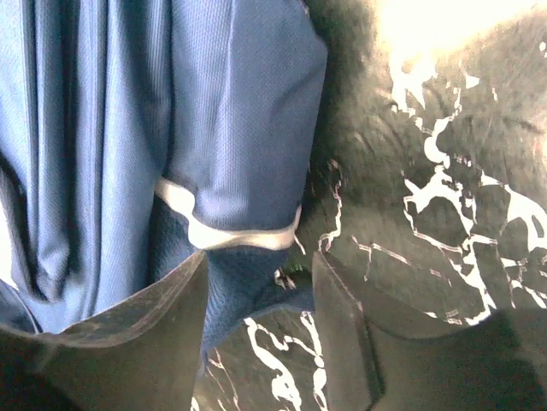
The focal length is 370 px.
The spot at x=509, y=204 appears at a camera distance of 15 centimetres.
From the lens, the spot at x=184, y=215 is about 15 centimetres away.
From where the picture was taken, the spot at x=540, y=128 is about 13 centimetres away.
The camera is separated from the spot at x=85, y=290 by 17 centimetres.
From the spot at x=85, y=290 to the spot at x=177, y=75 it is 11 centimetres.
